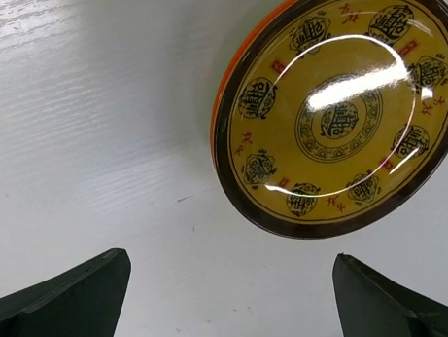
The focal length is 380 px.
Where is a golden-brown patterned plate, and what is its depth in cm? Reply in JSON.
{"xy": [342, 100], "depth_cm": 21.3}
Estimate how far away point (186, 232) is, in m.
0.265
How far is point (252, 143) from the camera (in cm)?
21.4
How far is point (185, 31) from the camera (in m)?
0.189
